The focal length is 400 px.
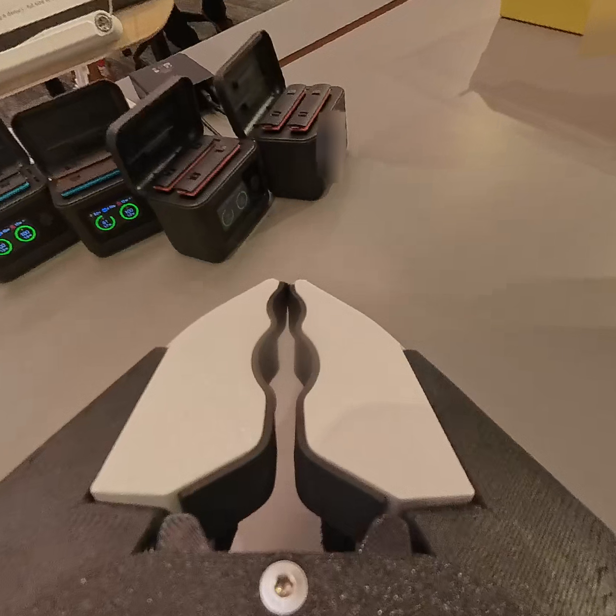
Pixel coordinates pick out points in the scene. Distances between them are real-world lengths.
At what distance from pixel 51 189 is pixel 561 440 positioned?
1.089 ft

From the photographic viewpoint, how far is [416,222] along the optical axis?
0.271m

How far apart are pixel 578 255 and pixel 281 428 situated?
19.5cm

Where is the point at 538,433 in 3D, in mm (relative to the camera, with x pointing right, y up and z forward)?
(101, -55, 179)

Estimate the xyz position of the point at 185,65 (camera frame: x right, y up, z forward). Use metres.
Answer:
(-0.134, 0.264, 0.433)

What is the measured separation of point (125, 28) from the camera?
1.025ft

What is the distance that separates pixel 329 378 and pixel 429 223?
0.209 metres

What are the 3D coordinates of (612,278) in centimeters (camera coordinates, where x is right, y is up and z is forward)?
(16.5, 1.6, 22.3)

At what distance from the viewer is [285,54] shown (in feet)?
1.564

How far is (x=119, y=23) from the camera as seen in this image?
0.999 ft

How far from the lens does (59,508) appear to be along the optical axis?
59mm

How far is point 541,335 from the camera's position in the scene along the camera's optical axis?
8.17 inches

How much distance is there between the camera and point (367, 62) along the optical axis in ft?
1.421

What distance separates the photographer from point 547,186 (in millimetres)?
276

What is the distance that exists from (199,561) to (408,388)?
0.171ft

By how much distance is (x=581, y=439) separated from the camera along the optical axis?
0.175 m
